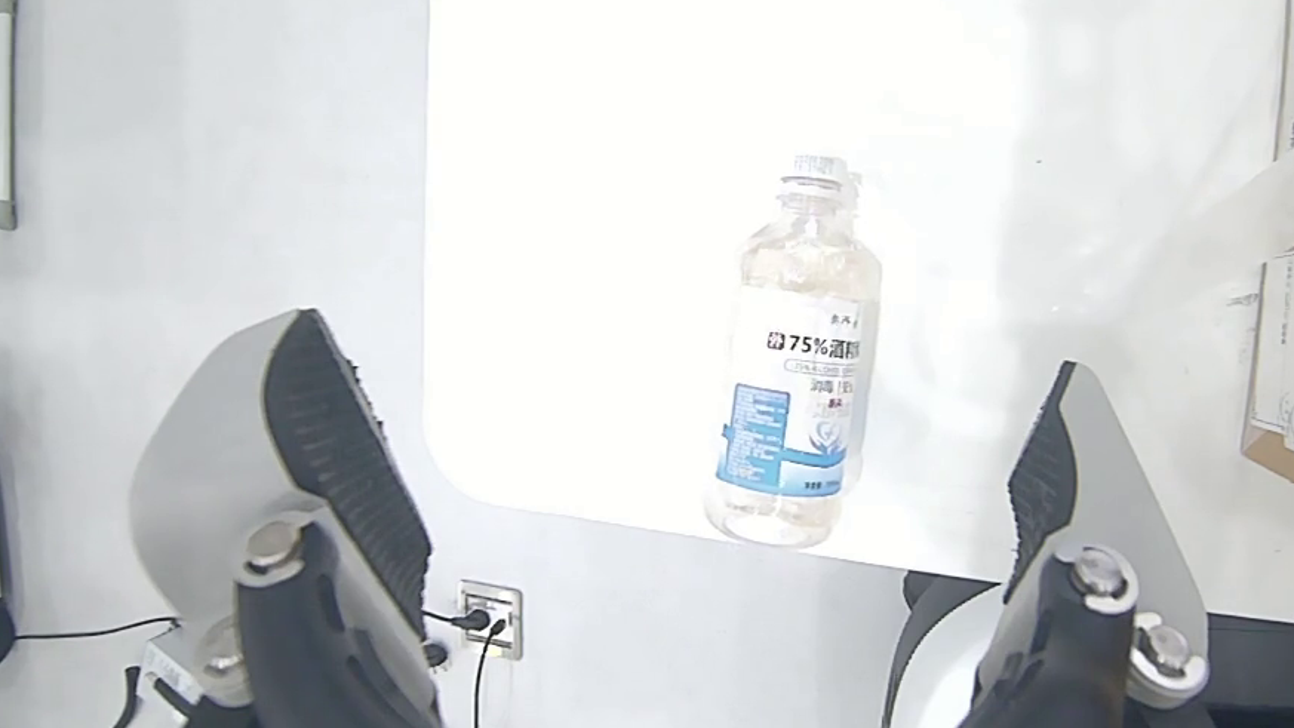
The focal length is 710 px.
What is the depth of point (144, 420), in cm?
129.9
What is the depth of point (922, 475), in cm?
36.0
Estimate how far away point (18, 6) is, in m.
1.320
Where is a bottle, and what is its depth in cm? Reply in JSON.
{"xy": [795, 390], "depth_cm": 31.3}
